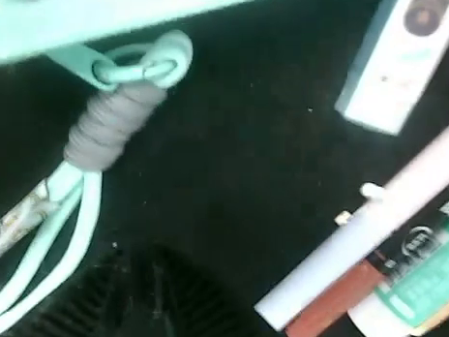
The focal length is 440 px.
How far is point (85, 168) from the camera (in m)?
0.134
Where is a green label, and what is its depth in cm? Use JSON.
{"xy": [424, 286], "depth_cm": 14.0}
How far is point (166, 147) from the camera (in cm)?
14.1
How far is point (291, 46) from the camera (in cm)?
12.7
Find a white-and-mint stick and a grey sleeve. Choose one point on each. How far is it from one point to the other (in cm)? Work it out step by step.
White-and-mint stick: pixel (404, 53), depth ≈ 11.2 cm
Grey sleeve: pixel (114, 126), depth ≈ 12.6 cm
Difference across the image ≈ 7.7 cm
Depth difference = 12.6 − 11.2 = 1.4 cm
Distance = √(difference across the image² + depth difference²) = √(7.7² + 1.4²) = 7.8 cm
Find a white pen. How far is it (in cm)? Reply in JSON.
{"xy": [380, 213], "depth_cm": 13.7}
